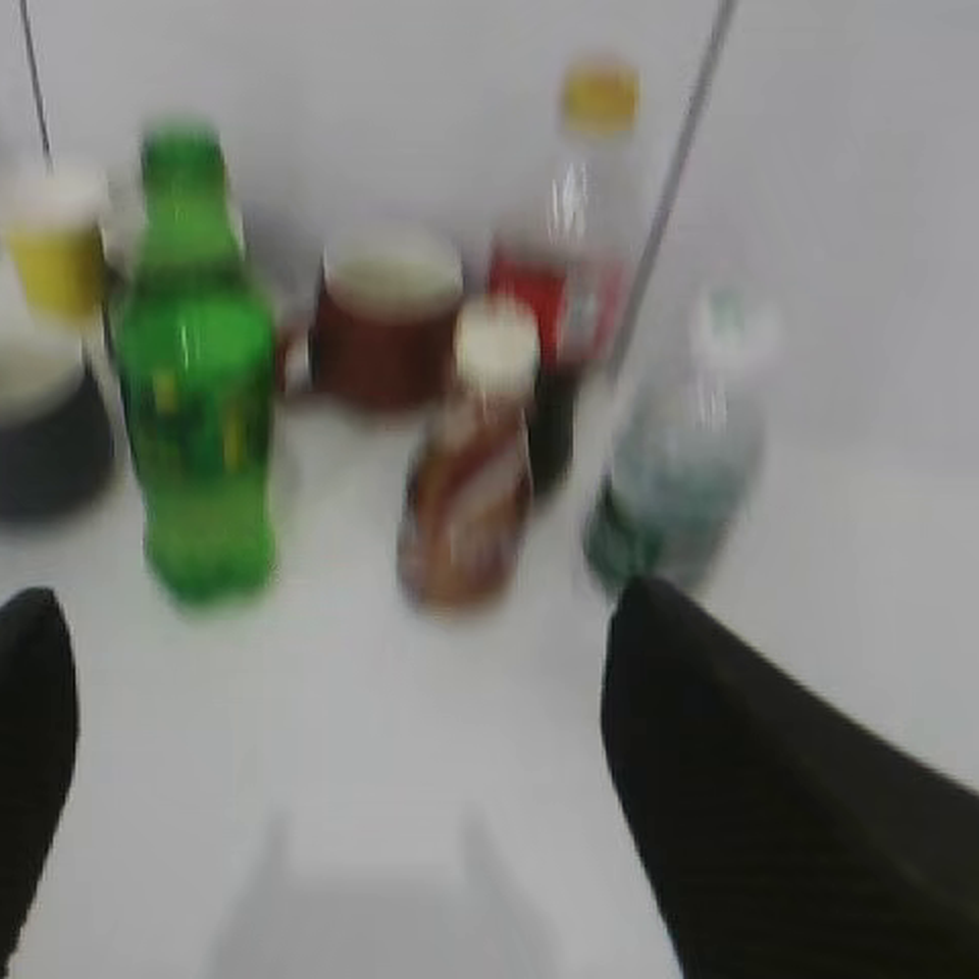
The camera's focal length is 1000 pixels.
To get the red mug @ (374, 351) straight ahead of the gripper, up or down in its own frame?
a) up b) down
b
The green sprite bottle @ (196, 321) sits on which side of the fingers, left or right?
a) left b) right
a
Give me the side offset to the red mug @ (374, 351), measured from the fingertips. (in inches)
Right by 0.6 in
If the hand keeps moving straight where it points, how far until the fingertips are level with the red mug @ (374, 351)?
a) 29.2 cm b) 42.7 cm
a
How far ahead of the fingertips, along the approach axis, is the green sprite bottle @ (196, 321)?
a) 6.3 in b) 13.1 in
a
